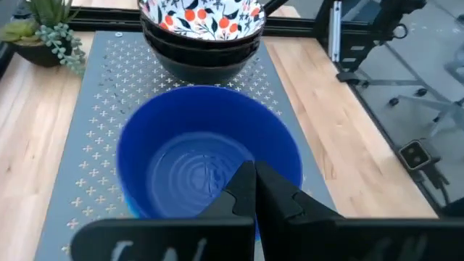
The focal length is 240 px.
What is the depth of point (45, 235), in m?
0.161
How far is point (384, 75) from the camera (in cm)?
225.2
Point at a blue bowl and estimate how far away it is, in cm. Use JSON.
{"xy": [201, 129], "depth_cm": 20.2}
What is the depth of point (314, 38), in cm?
70.1
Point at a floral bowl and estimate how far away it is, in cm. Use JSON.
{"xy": [206, 20], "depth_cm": 27.6}
